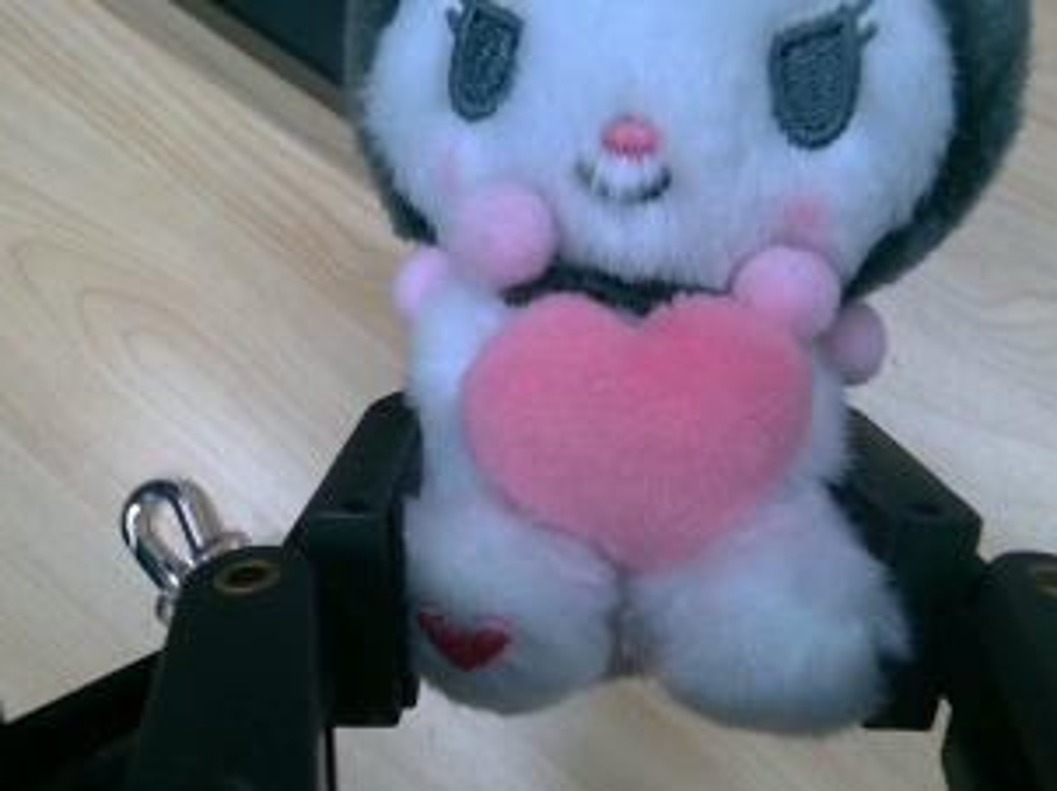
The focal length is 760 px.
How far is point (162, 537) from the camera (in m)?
0.219
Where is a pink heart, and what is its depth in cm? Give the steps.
Pixel: (635, 421)
Endpoints: (637, 323), (637, 565)
Size in the image = 565 − 323 = 242 px
Real size ≈ 2.0 cm
Depth = focal length × real size ÷ size in the image = 760 × 2.0 ÷ 242 = 6.3 cm
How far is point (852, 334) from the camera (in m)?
0.076
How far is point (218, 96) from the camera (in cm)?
23.8
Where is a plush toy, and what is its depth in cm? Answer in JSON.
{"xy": [673, 166], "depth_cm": 5.9}
